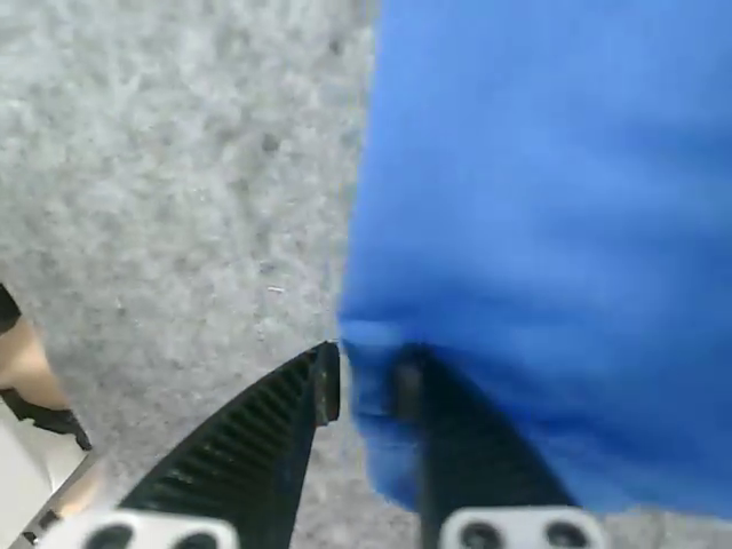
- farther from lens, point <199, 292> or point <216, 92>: Point <199, 292>
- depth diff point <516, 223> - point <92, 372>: -5 cm
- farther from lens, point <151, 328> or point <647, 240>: Point <151, 328>
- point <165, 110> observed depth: 12 cm
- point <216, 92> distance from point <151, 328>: 7 cm
